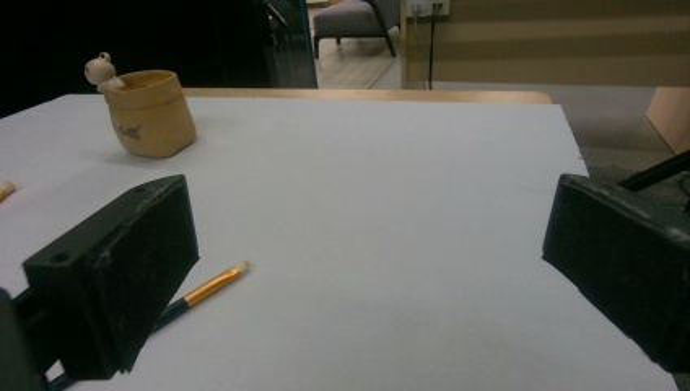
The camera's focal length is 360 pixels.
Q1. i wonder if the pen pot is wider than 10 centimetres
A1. no

